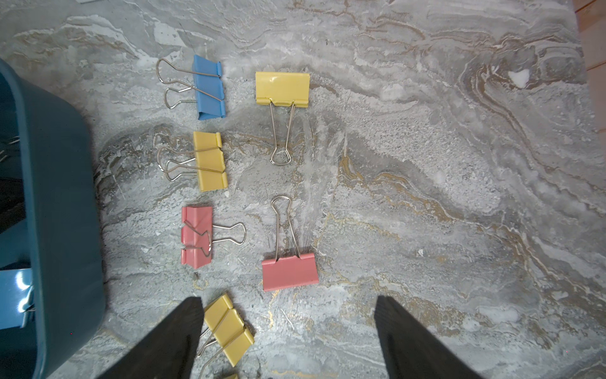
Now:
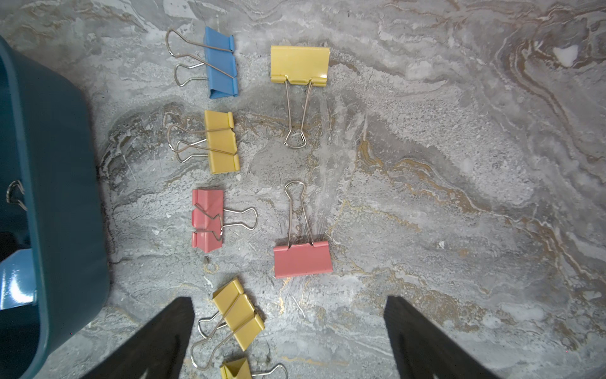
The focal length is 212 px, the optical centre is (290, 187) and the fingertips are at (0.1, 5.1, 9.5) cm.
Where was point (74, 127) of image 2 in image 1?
[70, 146]
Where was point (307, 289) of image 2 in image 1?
[295, 301]
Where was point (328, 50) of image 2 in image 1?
[308, 75]
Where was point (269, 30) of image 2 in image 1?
[254, 57]
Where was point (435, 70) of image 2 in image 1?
[406, 92]
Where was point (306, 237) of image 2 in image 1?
[293, 250]
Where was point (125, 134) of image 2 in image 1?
[115, 154]
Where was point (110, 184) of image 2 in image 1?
[100, 203]
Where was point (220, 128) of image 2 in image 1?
[209, 147]
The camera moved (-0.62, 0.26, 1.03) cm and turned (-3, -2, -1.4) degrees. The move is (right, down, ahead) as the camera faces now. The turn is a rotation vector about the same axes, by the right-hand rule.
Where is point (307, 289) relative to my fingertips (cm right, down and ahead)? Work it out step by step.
Match in image 1: (295, 301)
Lens distortion: small
With the camera's turn undone = (295, 301) rotated by (3, 2, 1.4) degrees = (300, 287)
Parallax in x = 300 − 307 = -7 px, too small to triangulate
Depth ≈ 20.5 cm
Right of the camera ≈ 1.6 cm
Down from the camera ≈ 9.3 cm
From the fingertips = (right, down, depth) − fingertips = (1.6, 9.3, 20.5) − (0.1, 5.1, 9.5) = (1.5, 4.2, 11.0) cm
If I closed now, would that point be between the fingertips? no
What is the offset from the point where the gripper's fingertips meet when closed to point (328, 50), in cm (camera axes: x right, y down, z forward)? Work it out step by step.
Match in image 1: (308, 75)
Lens distortion: small
With the camera's turn undone = (308, 75) rotated by (3, 2, 1.4) degrees = (319, 60)
Parallax in y = 60 − 50 = 10 px
Pixels from centre = 60 − 187 = -127 px
Depth = (focal length × move down − pixels from centre × move ahead) / parallax = (212 × 0.26 − (-127) × 1.03) / 10 = (55.12 − (-130.81)) / 10 = 185.93 / 10 = 18.6 cm
Right of the camera ≈ 3.3 cm
Down from the camera ≈ -11.2 cm
From the fingertips = (right, down, depth) − fingertips = (3.3, -11.2, 18.6) − (0.1, 5.1, 9.5) = (3.2, -16.3, 9.1) cm
If I closed now, would that point be between the fingertips? no
